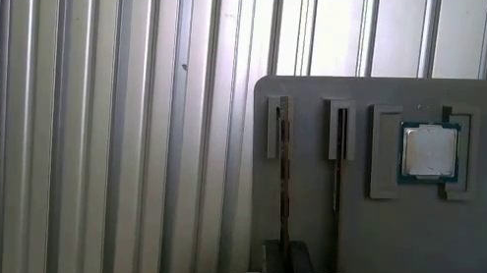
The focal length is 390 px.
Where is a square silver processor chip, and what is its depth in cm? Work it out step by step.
Location: (429, 144)
Edge pixels: (428, 179), (430, 123)
Apparent size = sqrt((430 - 428)^2 + (179 - 123)^2) = 56 px
True size: about 3.4 cm
Distance = focal length * true size / apparent size = 390 * 3.4 / 56 = 23.7 cm
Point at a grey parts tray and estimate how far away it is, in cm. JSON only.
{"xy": [432, 238], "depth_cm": 24.8}
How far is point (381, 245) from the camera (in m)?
0.249
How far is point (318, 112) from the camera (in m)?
0.243
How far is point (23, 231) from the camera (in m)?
0.264
